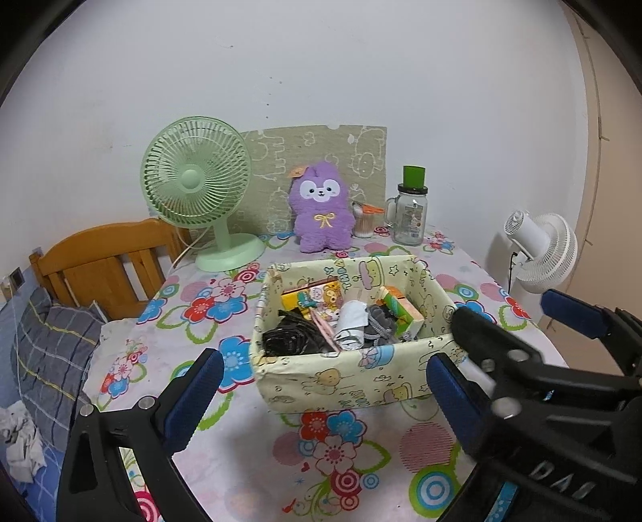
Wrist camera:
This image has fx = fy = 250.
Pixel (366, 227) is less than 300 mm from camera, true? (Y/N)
N
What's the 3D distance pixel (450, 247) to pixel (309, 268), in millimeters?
422
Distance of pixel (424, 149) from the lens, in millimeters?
577
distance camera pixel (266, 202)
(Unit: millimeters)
620
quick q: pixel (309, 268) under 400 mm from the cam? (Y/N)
Y
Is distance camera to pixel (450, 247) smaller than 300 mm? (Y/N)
N
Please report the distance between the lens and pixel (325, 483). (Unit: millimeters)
169
